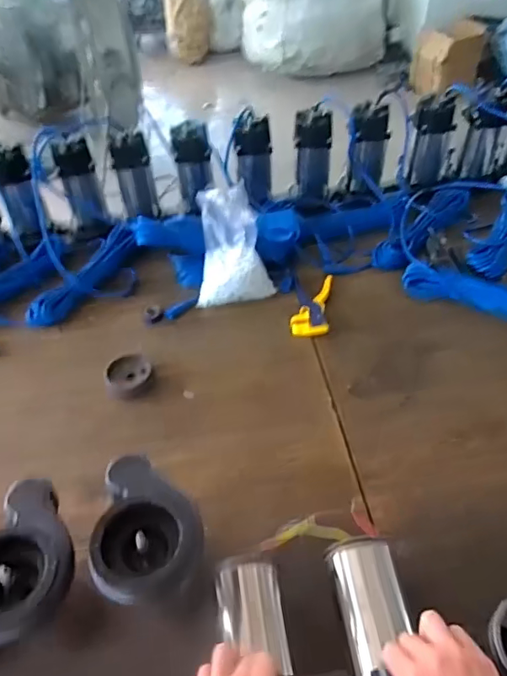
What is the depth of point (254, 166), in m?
1.168
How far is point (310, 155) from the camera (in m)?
1.188
